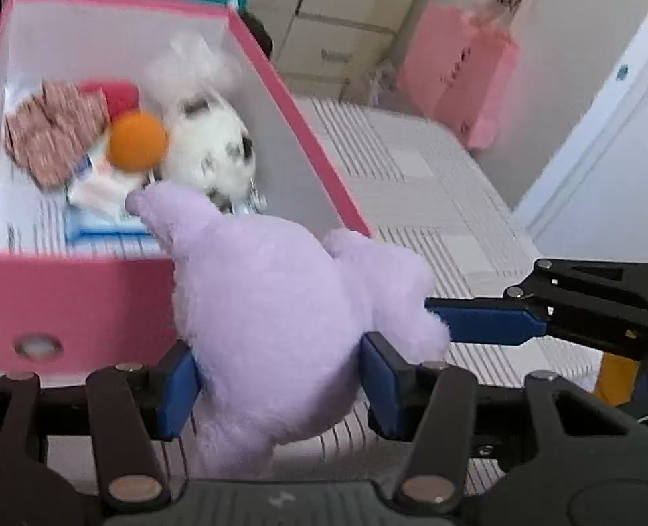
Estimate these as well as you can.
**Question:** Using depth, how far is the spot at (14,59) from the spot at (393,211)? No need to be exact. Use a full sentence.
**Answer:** In the real scene, the spot at (14,59) and the spot at (393,211) are separated by 39 cm, point to point.

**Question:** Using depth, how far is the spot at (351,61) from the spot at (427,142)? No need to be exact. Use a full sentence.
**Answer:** In the real scene, the spot at (351,61) and the spot at (427,142) are separated by 87 cm, point to point.

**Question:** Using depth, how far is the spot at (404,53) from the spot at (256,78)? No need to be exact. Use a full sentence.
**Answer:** In the real scene, the spot at (404,53) and the spot at (256,78) are separated by 110 cm, point to point.

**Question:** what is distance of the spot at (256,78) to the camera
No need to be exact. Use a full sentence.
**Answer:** The estimated depth of the spot at (256,78) from the camera is 38 cm.

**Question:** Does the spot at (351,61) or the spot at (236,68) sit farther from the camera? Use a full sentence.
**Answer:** Measured from the camera, the farther of the spot at (351,61) and the spot at (236,68) is the spot at (351,61).

